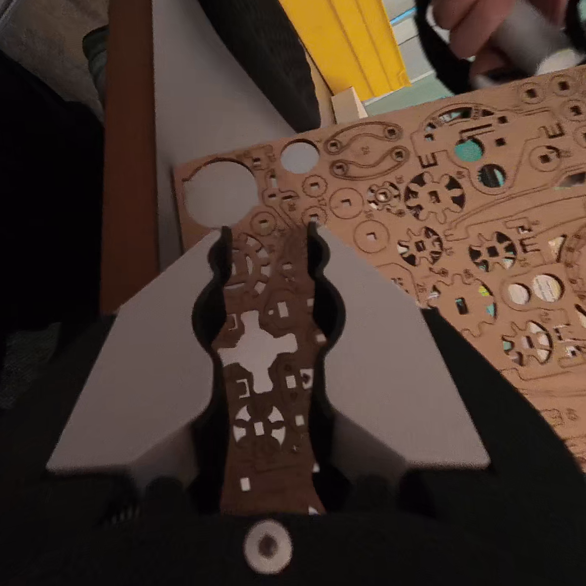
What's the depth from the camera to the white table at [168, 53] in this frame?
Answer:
About 19.2 cm from the camera.
